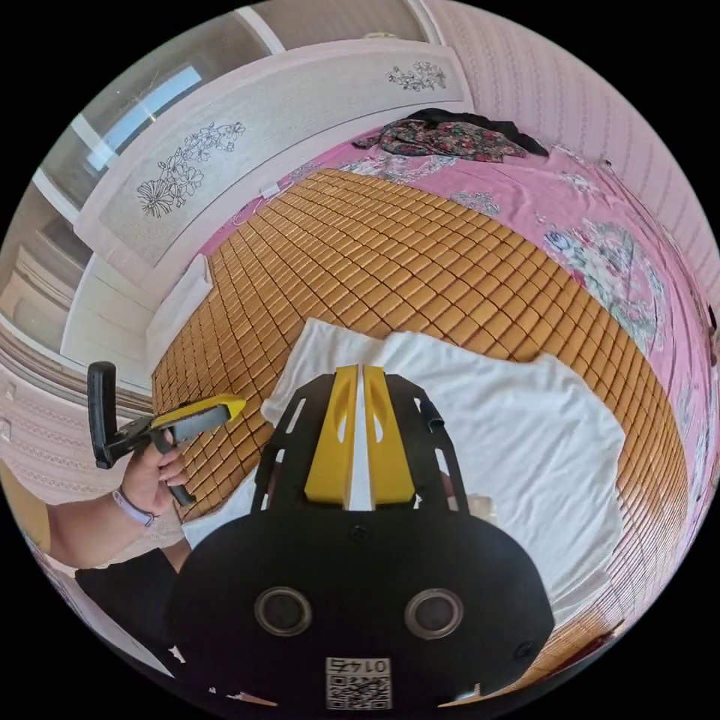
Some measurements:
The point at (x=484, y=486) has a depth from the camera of 20 cm.
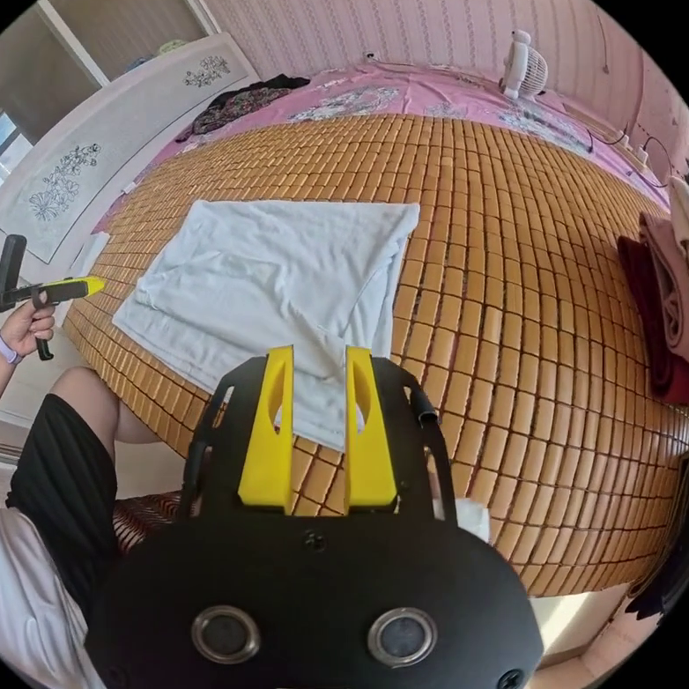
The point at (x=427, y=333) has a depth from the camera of 26 cm.
